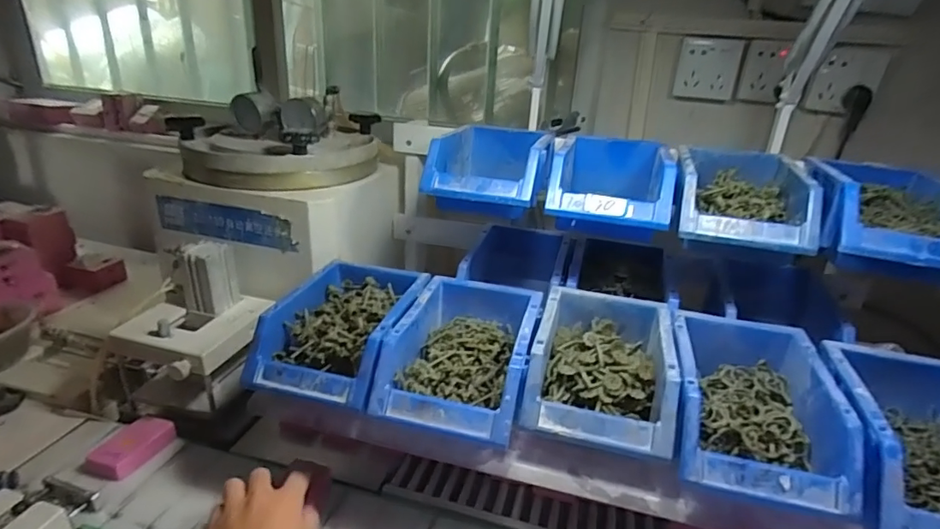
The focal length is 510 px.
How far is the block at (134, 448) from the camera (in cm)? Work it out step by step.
Opposite edges: (93, 476), (170, 421)
True size ≈ 10.1 cm
Apparent size = √((170 − 93)² + (476 − 421)²) = 95 px
Distance = focal length × true size ÷ apparent size = 510 × 10.1 ÷ 95 = 54.2 cm
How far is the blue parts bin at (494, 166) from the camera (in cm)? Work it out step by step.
Opposite edges: (421, 172), (544, 172)
True size ≈ 14.9 cm
Apparent size = 544 − 421 = 123 px
Distance = focal length × true size ÷ apparent size = 510 × 14.9 ÷ 123 = 61.8 cm
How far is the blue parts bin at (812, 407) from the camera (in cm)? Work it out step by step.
Opposite edges: (763, 323), (763, 526)
True size ≈ 17.6 cm
Apparent size = 526 − 323 = 203 px
Distance = focal length × true size ÷ apparent size = 510 × 17.6 ÷ 203 = 44.2 cm
